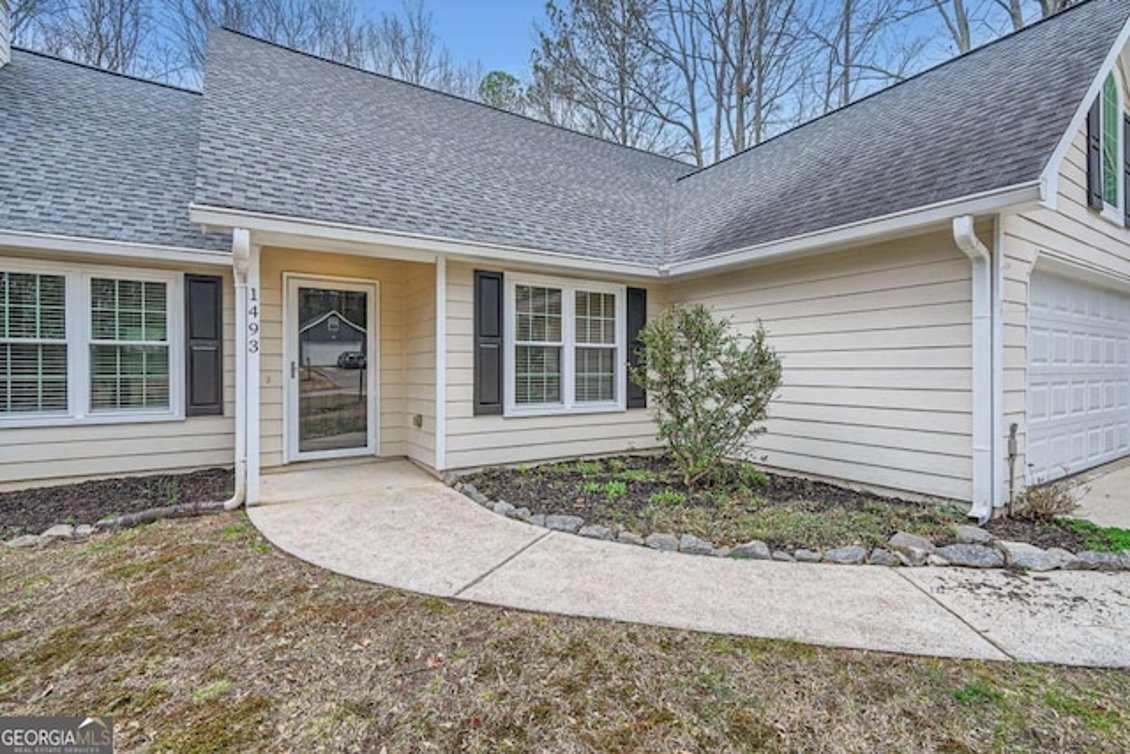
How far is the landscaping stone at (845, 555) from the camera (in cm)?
366.2
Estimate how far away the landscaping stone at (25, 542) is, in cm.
388.1
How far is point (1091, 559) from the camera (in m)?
3.51
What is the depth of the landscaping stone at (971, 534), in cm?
389.1
